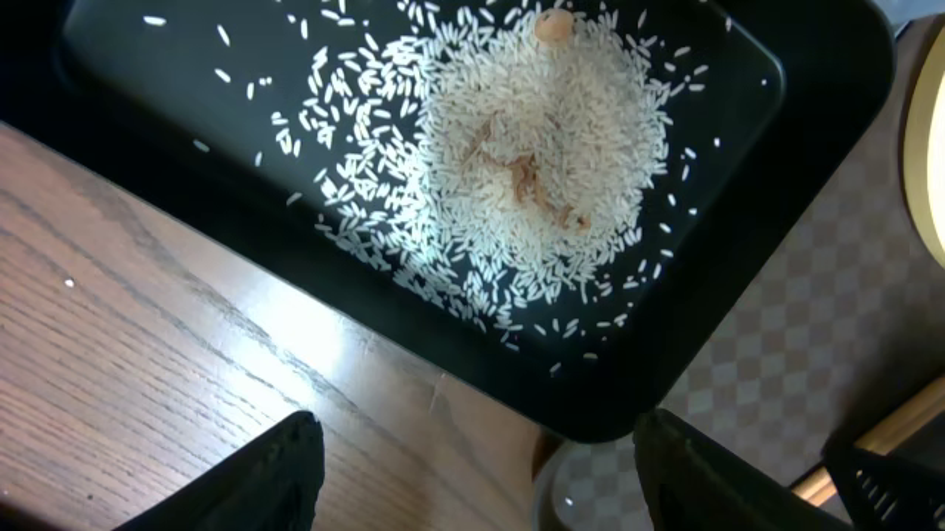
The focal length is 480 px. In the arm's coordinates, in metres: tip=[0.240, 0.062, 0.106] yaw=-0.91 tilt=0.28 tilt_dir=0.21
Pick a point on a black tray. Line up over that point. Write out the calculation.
Black tray: at (812, 46)
Going straight down, the gripper lands at: (441, 289)
Error right in the image ≈ 0.143 m
Error up in the image ≈ 0.099 m
Image right, in the arm's axes = (cos(yaw), sin(yaw)) = (cos(-0.91), sin(-0.91)) = (0.614, -0.790)
Image up, in the arm's axes = (-sin(yaw), cos(yaw)) = (0.790, 0.614)
Move = error right × image right + error up × image up = 0.143 × (0.614, -0.790) + 0.099 × (0.790, 0.614) = (0.166, -0.052) m
New position = tip + move = (0.240, 0.062) + (0.166, -0.052) = (0.406, 0.010) m
Length of the move = √(0.166² + (-0.052)²) = 0.174 m
Lined up before the move (within 0.02 m)? 0.174 ≥ 0.02, so no
